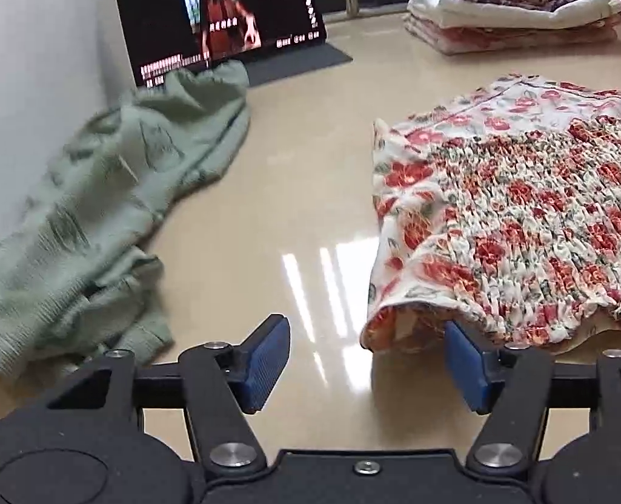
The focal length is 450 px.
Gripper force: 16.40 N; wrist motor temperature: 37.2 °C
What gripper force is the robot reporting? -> The reported gripper force is 16.40 N.
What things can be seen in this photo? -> There is a crumpled green cloth, a red and white floral garment, a stack of folded fabrics, a lit screen and a black gripper with blue pads on a shiny beige surface.
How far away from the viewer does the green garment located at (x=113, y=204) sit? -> 291 mm
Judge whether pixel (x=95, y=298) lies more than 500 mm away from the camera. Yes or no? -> no
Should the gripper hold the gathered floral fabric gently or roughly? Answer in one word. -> Gently
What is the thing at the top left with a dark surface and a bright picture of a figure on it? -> A lit display screen
